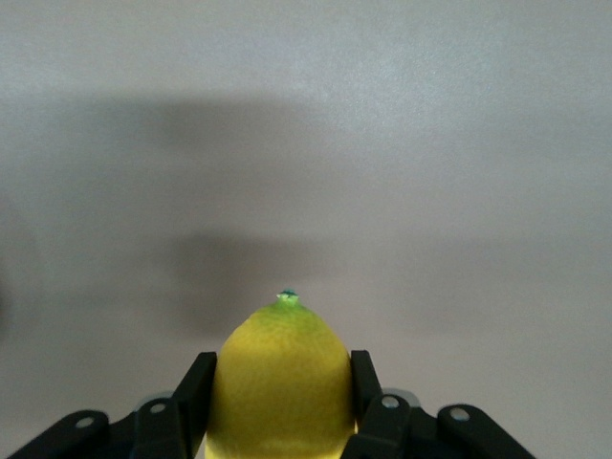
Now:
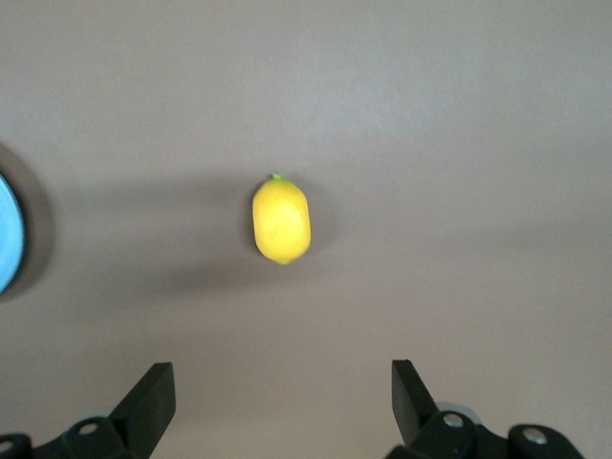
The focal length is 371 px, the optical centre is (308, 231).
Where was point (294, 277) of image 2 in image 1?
hidden
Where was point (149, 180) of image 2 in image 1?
[135, 248]
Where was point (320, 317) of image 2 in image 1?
hidden
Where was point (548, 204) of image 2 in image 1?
out of view
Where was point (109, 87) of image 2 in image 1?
[80, 109]
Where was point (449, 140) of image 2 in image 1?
[576, 229]
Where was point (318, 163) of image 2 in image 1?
[384, 245]
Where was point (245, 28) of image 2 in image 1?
[300, 36]
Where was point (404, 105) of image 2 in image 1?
[521, 176]
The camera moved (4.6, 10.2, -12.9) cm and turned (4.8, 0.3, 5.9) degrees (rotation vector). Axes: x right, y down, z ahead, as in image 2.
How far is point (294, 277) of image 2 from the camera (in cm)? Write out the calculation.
Same point in image 1: hidden, so can't triangulate
Depth by eye ≈ 43.3 cm
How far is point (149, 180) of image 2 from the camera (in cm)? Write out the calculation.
Same point in image 1: (135, 248)
Lens distortion: small
Corrected for the turn = (135, 248) rotated by (-4.8, -0.3, -5.9) degrees = (135, 297)
Parallax in y = 297 - 180 = 117 px
Pixels from centre = 297 - 231 = 66 px
Depth = (focal length * move down - pixels from centre * move ahead) / parallax = (371 * 10.2 - 66 * (-12.9)) / 117 = (3784.2 - (-851.4)) / 117 = 4635.6 / 117 = 39.6 cm
